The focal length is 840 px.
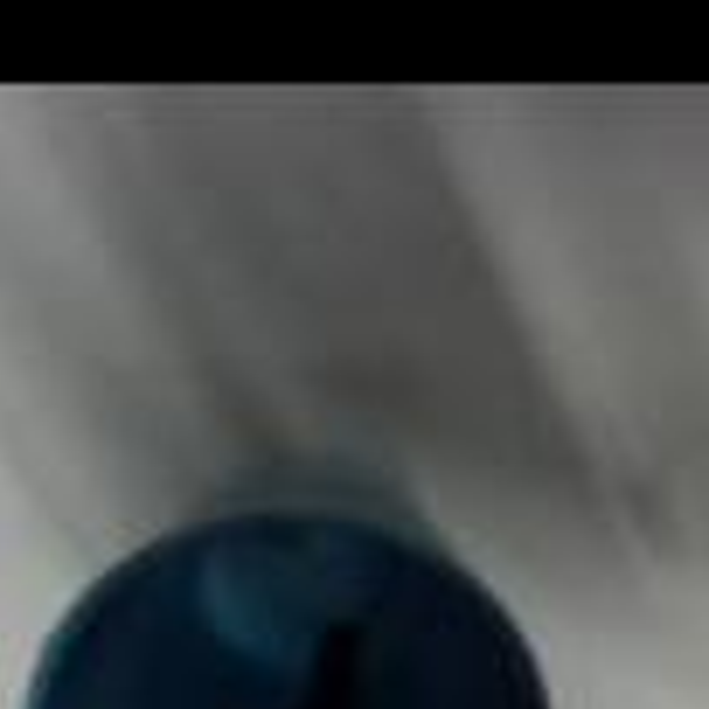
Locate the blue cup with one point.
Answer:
[288,698]

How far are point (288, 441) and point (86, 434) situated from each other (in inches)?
1.76

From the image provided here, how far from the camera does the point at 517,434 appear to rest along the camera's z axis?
0.192 m

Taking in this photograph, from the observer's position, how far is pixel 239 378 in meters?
0.193

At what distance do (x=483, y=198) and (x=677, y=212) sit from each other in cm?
4.2

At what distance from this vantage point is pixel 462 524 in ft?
0.637

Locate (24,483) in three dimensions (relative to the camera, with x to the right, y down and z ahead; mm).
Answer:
(-75, 30, 198)

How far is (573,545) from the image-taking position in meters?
0.194

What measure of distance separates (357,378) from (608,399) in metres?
0.057

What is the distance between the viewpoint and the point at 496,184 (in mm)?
187

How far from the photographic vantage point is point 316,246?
0.623 feet

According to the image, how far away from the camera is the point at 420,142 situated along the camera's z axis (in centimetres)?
18.7

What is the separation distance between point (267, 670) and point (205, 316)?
0.260ft

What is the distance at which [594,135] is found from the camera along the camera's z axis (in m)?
0.185

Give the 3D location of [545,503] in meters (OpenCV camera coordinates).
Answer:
(0.045, 0.035, 0.193)
